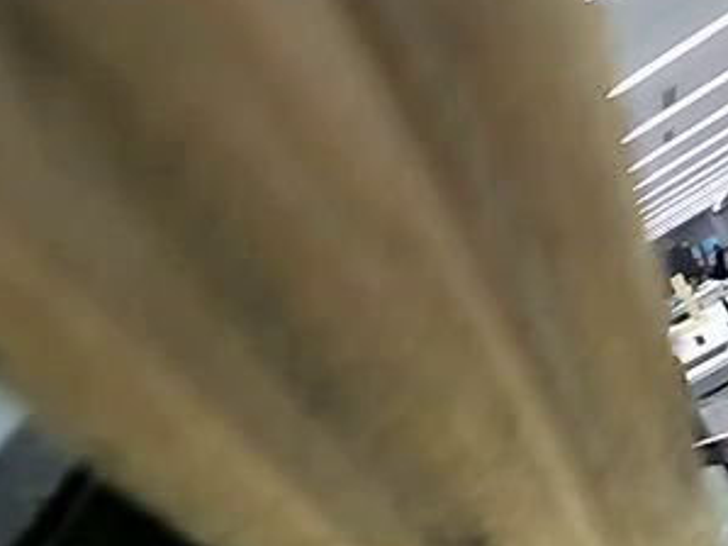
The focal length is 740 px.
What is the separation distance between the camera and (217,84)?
0.044m

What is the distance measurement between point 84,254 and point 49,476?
0.075 feet

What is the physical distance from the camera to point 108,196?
0.048m

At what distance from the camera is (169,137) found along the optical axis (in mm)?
45

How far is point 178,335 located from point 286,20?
0.022 m

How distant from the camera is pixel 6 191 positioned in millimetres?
47

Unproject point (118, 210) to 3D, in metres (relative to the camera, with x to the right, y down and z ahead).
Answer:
(-0.014, -0.004, 0.048)

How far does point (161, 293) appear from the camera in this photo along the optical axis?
5.1 cm

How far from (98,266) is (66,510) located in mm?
23

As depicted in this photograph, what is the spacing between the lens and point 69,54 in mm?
43

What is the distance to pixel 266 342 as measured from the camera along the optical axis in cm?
5.5

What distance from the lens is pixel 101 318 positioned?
0.169 feet

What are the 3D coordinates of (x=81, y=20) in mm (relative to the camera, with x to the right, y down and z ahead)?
(-14, -13, 42)

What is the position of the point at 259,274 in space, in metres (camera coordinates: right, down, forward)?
(-0.007, 0.000, 0.051)

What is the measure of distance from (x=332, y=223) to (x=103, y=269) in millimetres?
14

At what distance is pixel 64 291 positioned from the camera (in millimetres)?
51
